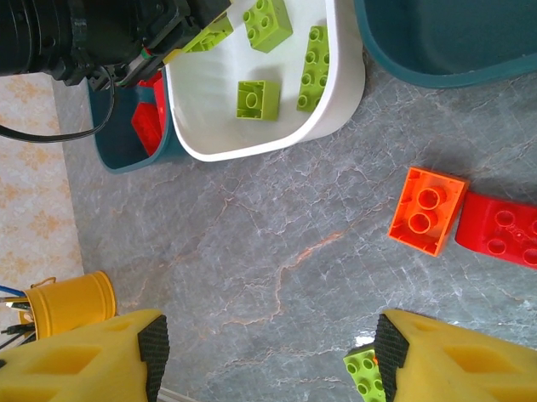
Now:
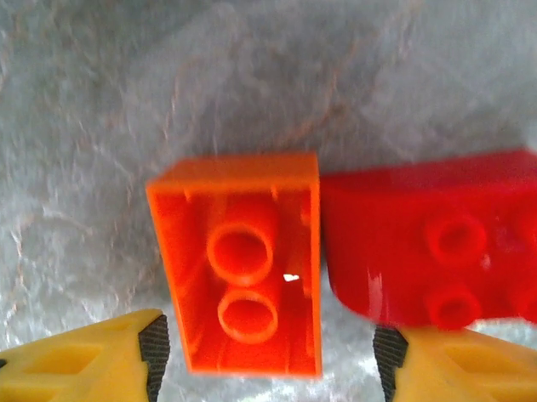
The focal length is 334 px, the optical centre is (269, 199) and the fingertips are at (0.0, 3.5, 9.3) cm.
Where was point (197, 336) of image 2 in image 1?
[397, 225]
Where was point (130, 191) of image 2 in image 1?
[392, 171]
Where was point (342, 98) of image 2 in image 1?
[489, 166]
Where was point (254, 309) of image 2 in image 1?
[423, 219]
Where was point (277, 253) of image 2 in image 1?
[440, 203]
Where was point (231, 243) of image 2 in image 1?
[426, 193]
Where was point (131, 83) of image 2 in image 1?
[413, 137]
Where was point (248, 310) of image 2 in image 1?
[420, 219]
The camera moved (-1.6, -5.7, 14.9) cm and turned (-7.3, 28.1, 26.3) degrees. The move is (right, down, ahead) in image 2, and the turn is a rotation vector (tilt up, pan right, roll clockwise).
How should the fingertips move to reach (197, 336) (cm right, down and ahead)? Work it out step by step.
Same point in image 1: (397, 225)
Lens distortion: small
Without the rotation = (397, 225) rotated by (7.3, -28.1, -26.3) degrees = (221, 163)
Disparity in y = 163 - 336 = -173 px
Pixels from centre = 163 - 199 = -36 px
Depth = (focal length * move down - pixels from centre * move ahead) / disparity = (334 * (-5.7) - (-36) * 14.9) / (-173) = (-1903.8 - (-536.4)) / (-173) = -1367.4 / (-173) = 7.9 cm
Right of the camera = (x - centre x) * depth / focal length = (197 - 269) * 7.9 / 334 = -1.7 cm
Down from the camera = (y - centre y) * depth / focal length = (336 - 199) * 7.9 / 334 = 3.2 cm
Offset = (right, down, depth) - fingertips = (-1.7, 3.2, 7.9) - (0.0, 3.5, 9.3) = (-1.7, -0.3, -1.4) cm
If I closed now, would that point be between the fingertips? yes
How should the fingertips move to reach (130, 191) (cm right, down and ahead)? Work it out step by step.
Same point in image 1: (392, 171)
Lens distortion: small
Without the rotation = (392, 171) rotated by (7.3, -28.1, -26.3) degrees = (195, 116)
Disparity in y = 116 - 191 = -75 px
Pixels from centre = 116 - 199 = -83 px
Depth = (focal length * move down - pixels from centre * move ahead) / disparity = (334 * (-5.7) - (-83) * 14.9) / (-75) = (-1903.8 - (-1236.7)) / (-75) = -667.1 / (-75) = 8.9 cm
Right of the camera = (x - centre x) * depth / focal length = (130 - 269) * 8.9 / 334 = -3.7 cm
Down from the camera = (y - centre y) * depth / focal length = (191 - 199) * 8.9 / 334 = -0.2 cm
Offset = (right, down, depth) - fingertips = (-3.7, -0.2, 8.9) - (0.0, 3.5, 9.3) = (-3.7, -3.7, -0.4) cm
If I closed now, would that point be between the fingertips? no
